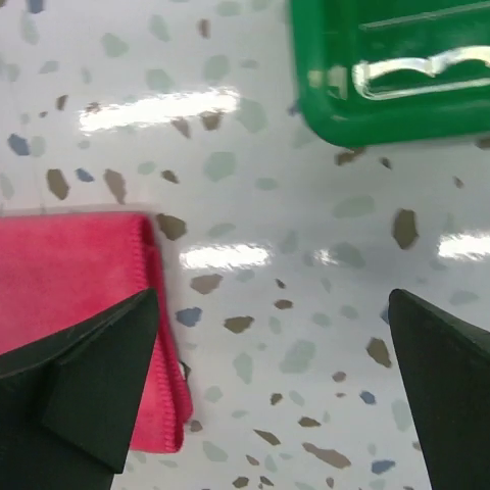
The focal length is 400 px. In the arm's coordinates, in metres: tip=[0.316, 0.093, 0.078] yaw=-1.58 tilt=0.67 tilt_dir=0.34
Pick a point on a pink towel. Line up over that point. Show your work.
Pink towel: pixel (25, 278)
Spot straight below the gripper: (309, 252)
Offset right in the picture ≈ -0.175 m
Offset up in the picture ≈ -0.024 m
Picture right, in the arm's axes = (cos(yaw), sin(yaw)) = (cos(-1.58), sin(-1.58)) = (-0.009, -1.000)
Picture up, in the arm's axes = (-sin(yaw), cos(yaw)) = (1.000, -0.009)
Move = offset right × picture right + offset up × picture up = -0.175 × (-0.009, -1.000) + (-0.024) × (1.000, -0.009) = (-0.022, 0.175) m
Target = tip + move = (0.316, 0.093) + (-0.022, 0.175) = (0.294, 0.268) m
Distance to move = √((-0.022)² + 0.175²) = 0.176 m
Lined up before the move (within 0.02 m)? 0.176 ≥ 0.02, so no
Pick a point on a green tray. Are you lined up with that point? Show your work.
Green tray: pixel (392, 70)
Spot straight below the gripper: (309, 252)
Offset right in the picture ≈ 0.037 m
Offset up in the picture ≈ 0.088 m
Picture right, in the arm's axes = (cos(yaw), sin(yaw)) = (cos(-1.58), sin(-1.58)) = (-0.009, -1.000)
Picture up, in the arm's axes = (-sin(yaw), cos(yaw)) = (1.000, -0.009)
Move = offset right × picture right + offset up × picture up = 0.037 × (-0.009, -1.000) + 0.088 × (1.000, -0.009) = (0.088, -0.038) m
Target = tip + move = (0.316, 0.093) + (0.088, -0.038) = (0.404, 0.055) m
Distance to move = √(0.088² + (-0.038)²) = 0.096 m
Lined up (within 0.02 m)? 0.096 ≥ 0.02, so no
